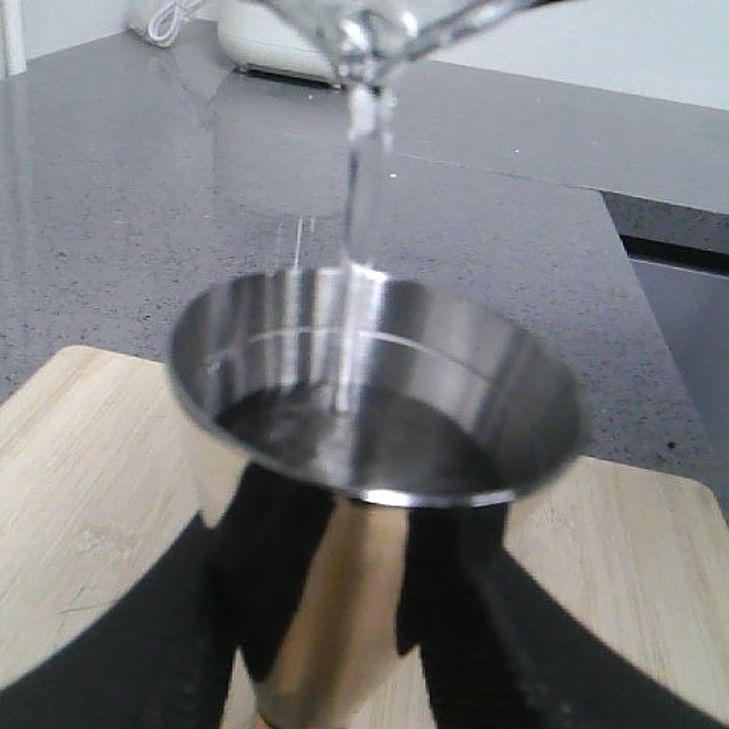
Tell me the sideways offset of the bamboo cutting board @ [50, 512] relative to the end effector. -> In the left-right direction, the bamboo cutting board @ [50, 512] is displaced from the claw by 9.0 centimeters left.
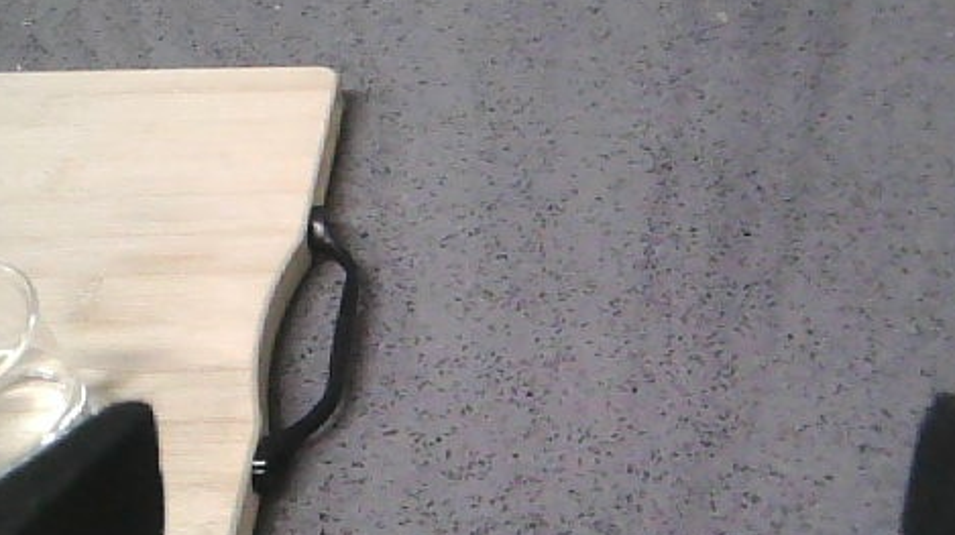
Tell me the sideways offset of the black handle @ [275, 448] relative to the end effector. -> In the left-right direction, the black handle @ [275, 448] is displaced from the claw by 8.3 centimeters left.
